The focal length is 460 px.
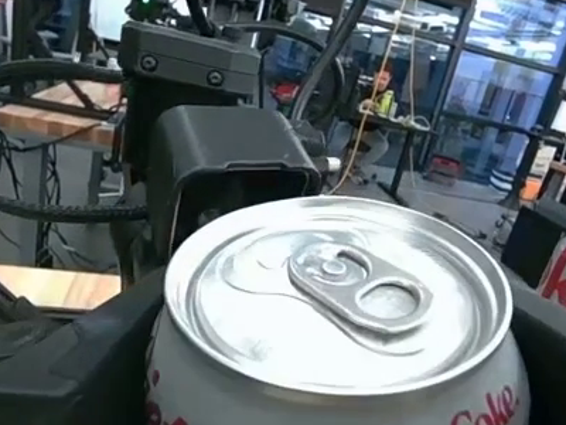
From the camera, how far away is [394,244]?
8.8cm

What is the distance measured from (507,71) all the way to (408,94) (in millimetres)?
1151

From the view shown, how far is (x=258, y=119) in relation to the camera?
15.5cm

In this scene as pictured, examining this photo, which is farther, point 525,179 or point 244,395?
point 525,179

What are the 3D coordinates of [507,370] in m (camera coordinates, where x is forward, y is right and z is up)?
(0.070, 0.034, -0.024)

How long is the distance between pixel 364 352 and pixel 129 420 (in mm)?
41

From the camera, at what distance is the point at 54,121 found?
1.343 meters

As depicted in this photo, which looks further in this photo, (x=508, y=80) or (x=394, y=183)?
(x=508, y=80)

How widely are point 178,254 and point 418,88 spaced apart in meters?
5.161

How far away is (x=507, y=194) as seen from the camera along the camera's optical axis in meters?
5.079

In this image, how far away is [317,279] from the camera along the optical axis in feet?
0.250

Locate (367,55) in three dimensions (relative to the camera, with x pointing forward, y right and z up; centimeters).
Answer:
(470.9, 86.7, 160.8)

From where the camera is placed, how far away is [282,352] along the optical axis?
0.066 metres

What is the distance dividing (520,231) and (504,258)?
0.231m

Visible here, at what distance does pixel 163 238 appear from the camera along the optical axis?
5.75 inches

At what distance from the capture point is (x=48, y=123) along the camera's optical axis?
134.1cm

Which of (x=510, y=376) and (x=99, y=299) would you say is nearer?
(x=510, y=376)
